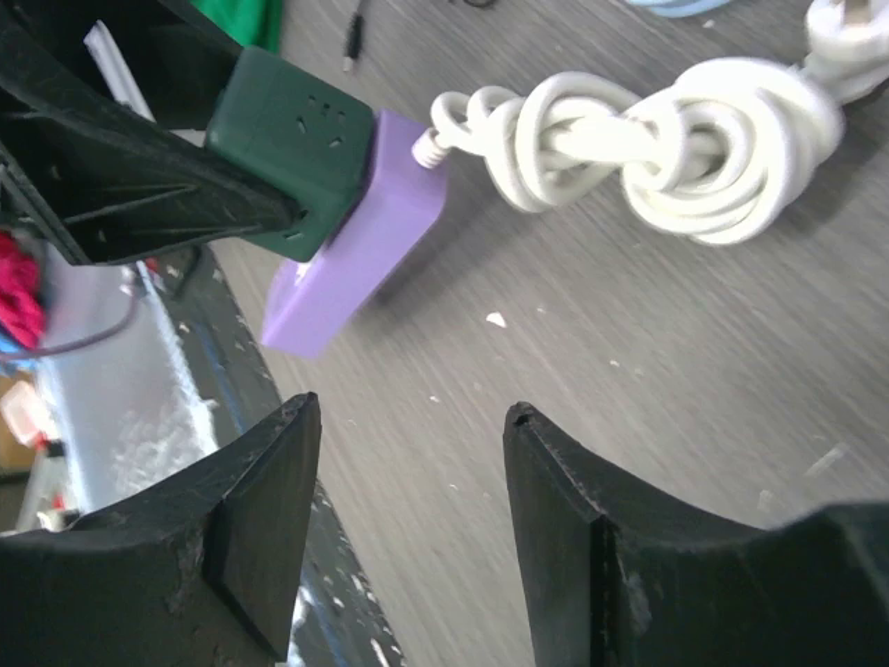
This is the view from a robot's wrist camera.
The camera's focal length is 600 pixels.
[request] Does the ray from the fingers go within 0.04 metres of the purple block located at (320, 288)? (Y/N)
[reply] N
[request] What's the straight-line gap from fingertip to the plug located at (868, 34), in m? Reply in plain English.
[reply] 0.164 metres.
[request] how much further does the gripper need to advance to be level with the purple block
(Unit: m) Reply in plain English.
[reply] 0.120 metres forward.
